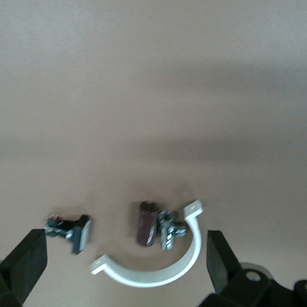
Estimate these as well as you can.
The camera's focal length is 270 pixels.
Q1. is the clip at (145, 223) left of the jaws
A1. No

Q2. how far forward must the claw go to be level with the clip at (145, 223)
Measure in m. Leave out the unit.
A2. 0.221

